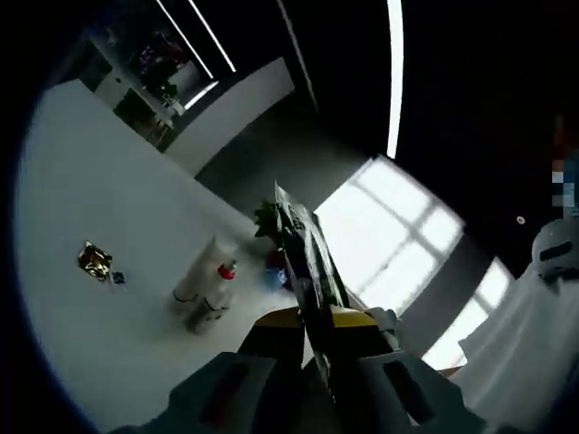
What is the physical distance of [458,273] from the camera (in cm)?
165.7

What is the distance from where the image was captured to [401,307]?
1822 mm

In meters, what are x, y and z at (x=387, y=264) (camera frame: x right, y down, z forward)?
(1.159, 0.565, 2.071)

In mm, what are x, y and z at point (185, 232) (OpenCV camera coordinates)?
(-350, 47, 585)

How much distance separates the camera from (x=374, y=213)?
2343mm

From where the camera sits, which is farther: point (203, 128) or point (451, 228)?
point (203, 128)

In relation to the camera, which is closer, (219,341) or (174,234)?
(219,341)

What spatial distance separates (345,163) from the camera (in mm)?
2681

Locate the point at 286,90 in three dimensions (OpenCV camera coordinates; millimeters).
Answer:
(-93, -2006, 2649)

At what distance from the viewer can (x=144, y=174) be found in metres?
0.582

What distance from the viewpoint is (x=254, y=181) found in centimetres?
303.6

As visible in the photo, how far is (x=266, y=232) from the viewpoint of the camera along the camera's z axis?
1.011 meters

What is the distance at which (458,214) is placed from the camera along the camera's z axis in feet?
6.236

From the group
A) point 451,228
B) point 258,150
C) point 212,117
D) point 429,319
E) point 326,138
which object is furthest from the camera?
point 258,150

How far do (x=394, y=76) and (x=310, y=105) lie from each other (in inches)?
91.69

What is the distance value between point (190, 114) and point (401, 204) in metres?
3.179

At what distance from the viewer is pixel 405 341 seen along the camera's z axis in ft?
5.362

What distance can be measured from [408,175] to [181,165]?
330.6 cm

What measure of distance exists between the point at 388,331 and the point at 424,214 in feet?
8.137

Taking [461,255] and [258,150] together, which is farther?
[258,150]

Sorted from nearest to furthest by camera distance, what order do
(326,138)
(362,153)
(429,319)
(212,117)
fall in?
(429,319) < (212,117) < (362,153) < (326,138)

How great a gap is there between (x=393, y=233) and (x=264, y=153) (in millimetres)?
2348

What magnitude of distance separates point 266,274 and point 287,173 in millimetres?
2182
